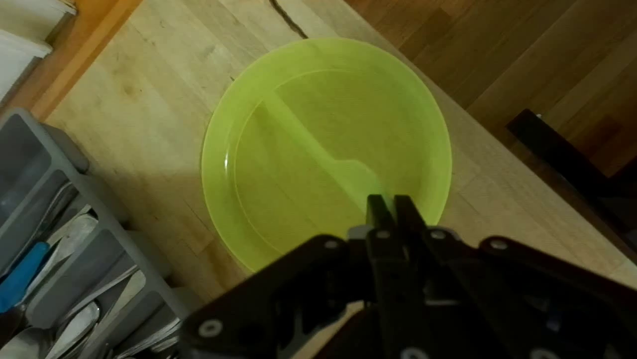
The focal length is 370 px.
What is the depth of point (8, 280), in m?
0.32
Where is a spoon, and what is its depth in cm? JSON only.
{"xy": [352, 175], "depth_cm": 27.4}
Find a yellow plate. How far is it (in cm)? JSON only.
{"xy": [328, 128], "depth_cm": 28.1}
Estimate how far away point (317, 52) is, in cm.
27.5
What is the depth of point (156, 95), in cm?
32.1
